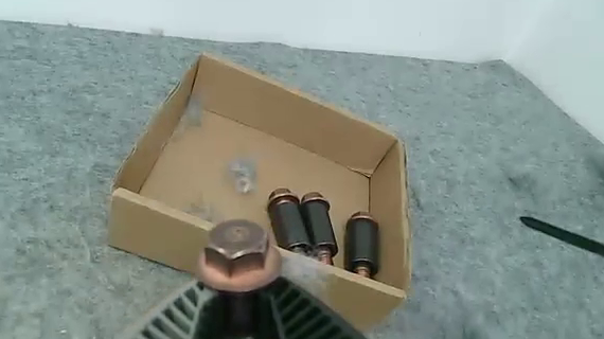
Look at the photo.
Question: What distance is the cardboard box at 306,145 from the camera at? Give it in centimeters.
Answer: 45.8 centimeters.

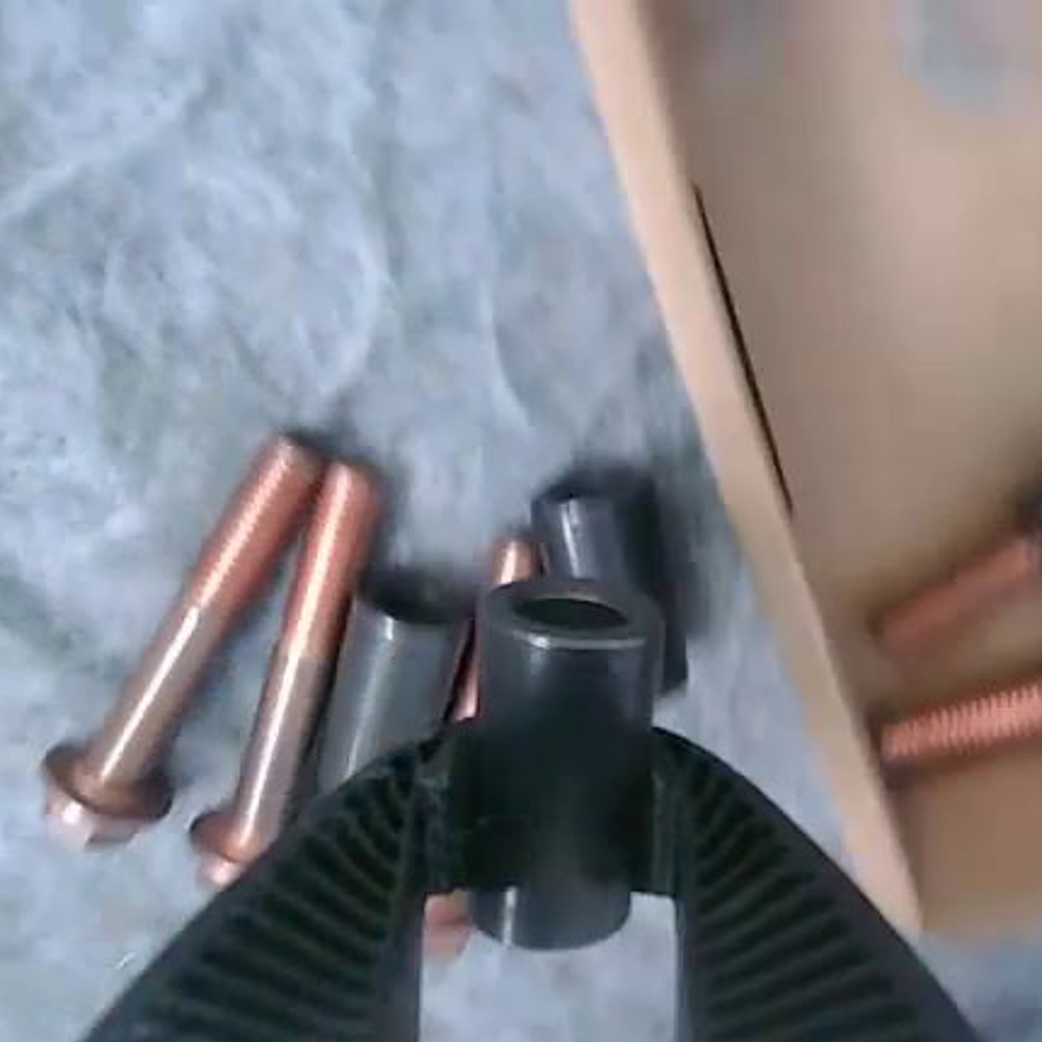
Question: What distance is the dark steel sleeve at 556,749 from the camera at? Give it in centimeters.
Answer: 11.2 centimeters.

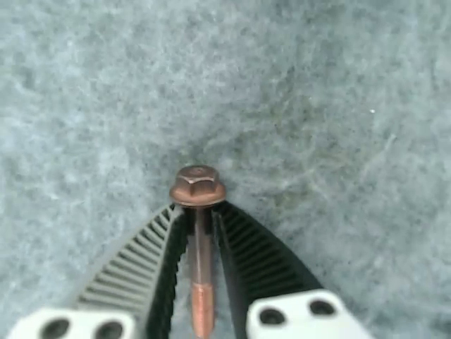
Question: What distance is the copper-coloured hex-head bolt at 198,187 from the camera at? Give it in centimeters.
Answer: 11.5 centimeters.

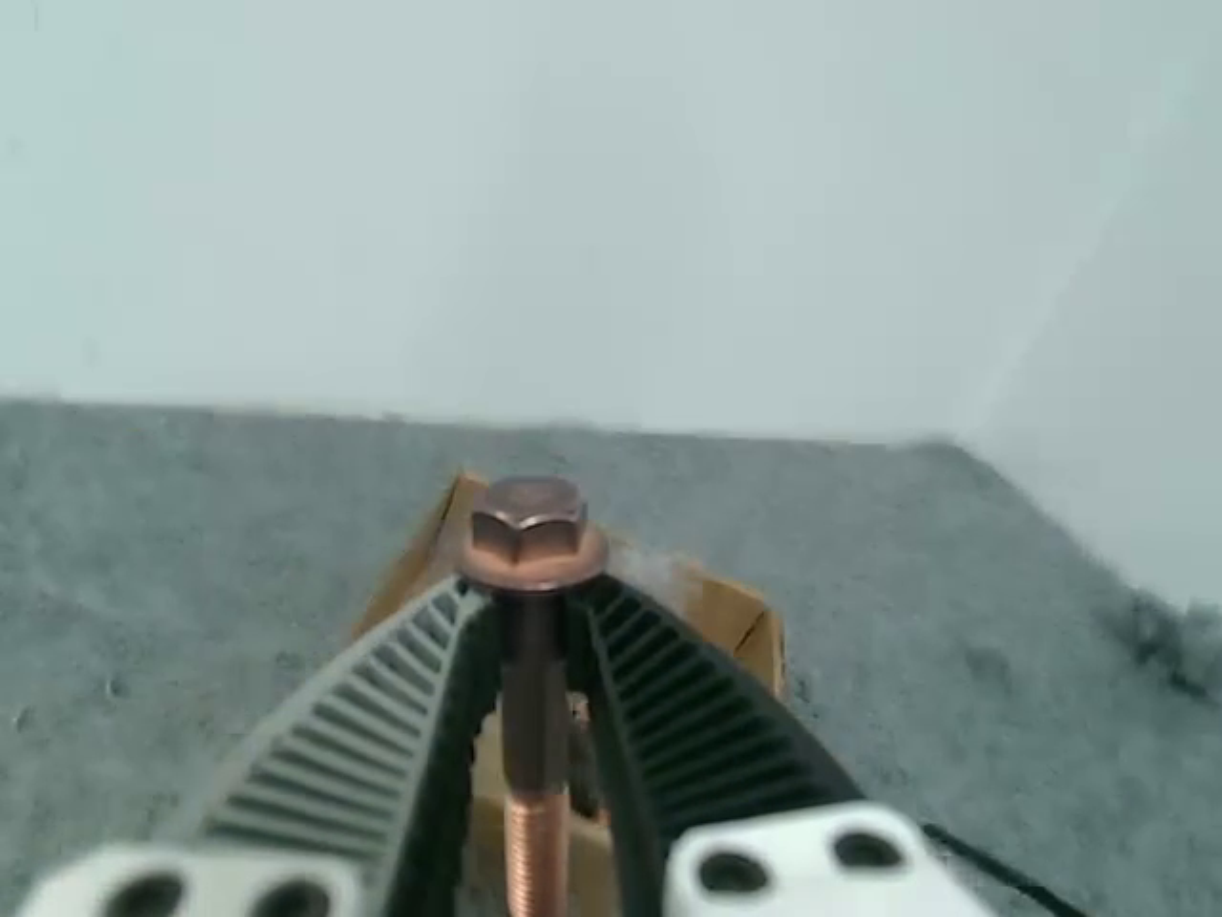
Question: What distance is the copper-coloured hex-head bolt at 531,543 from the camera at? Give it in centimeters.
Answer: 11.6 centimeters.

